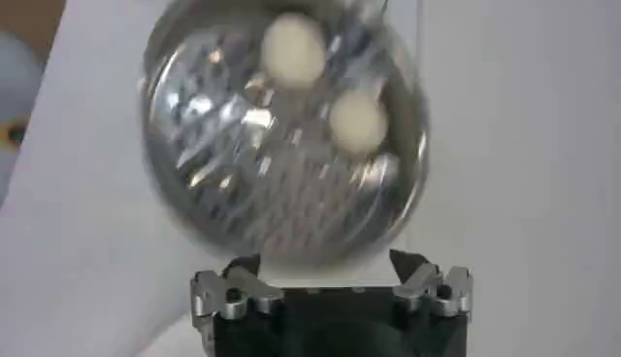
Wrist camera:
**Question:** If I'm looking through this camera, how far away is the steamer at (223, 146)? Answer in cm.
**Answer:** ~32.9 centimetres

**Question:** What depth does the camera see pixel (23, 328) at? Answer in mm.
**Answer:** ~352 millimetres

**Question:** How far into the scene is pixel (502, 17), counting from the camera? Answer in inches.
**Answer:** ~25.1 inches

